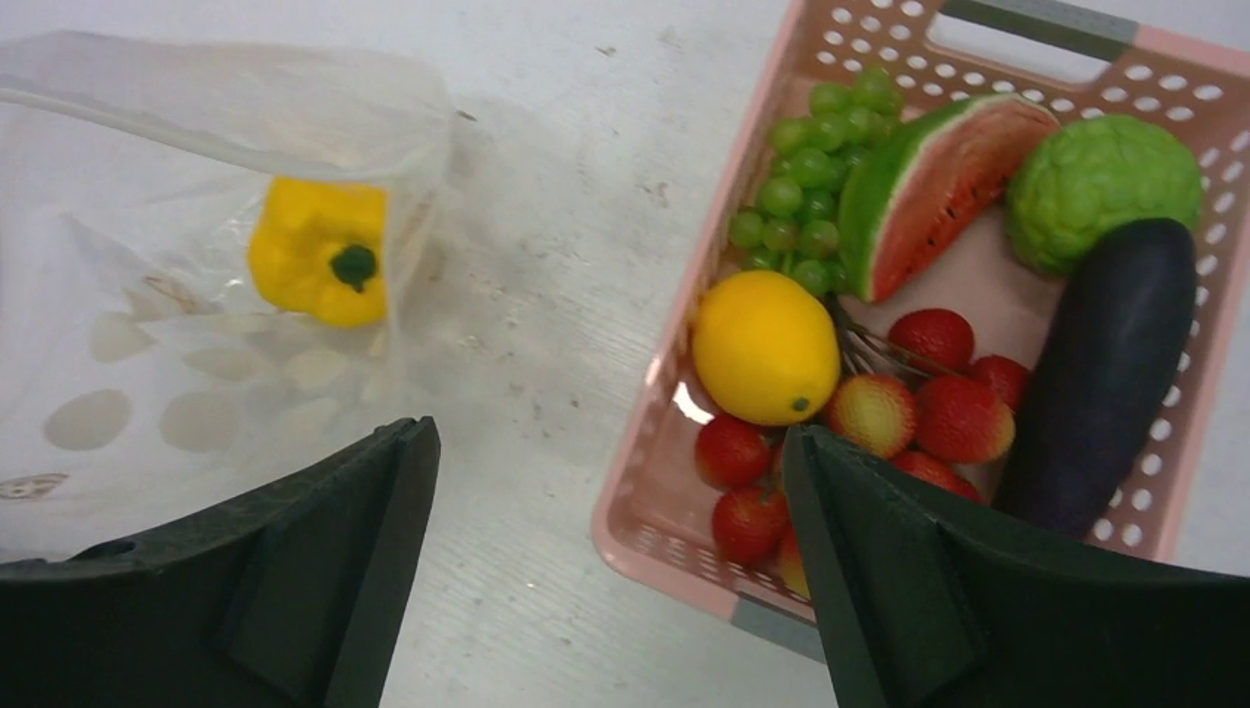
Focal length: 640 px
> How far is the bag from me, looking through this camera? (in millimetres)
390 mm.
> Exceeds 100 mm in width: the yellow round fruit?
No.
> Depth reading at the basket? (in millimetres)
280 mm.
